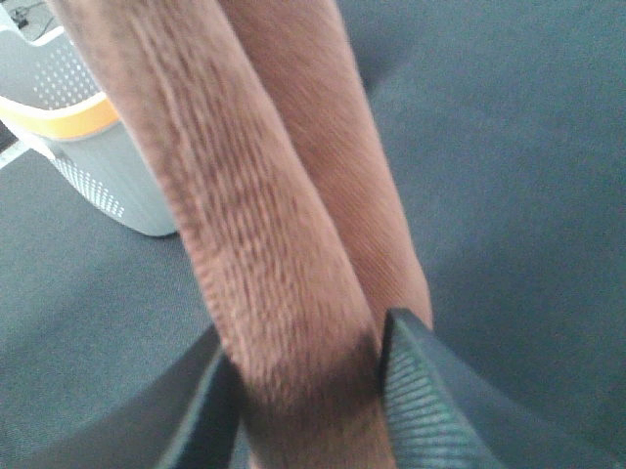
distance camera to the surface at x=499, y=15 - 610 millimeters
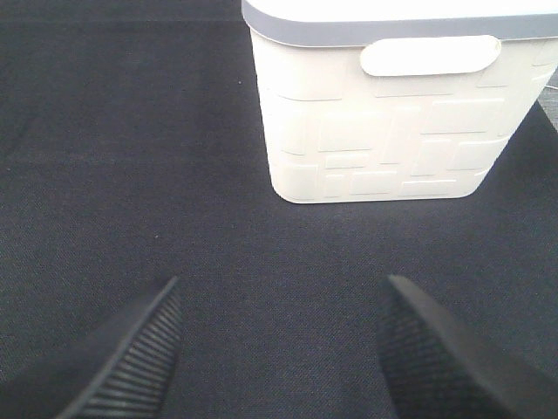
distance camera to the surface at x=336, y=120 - 344 millimeters
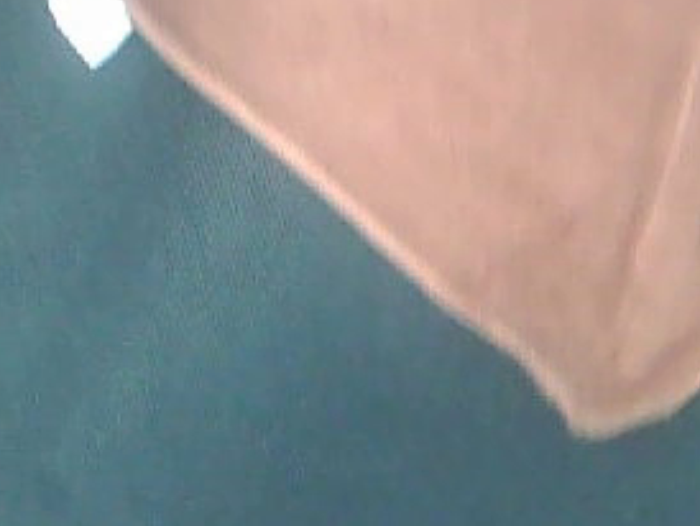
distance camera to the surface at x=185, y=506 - 475 millimeters
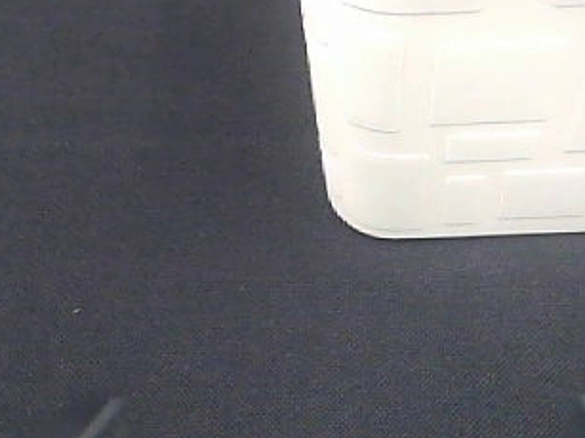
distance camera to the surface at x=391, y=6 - 322 millimeters
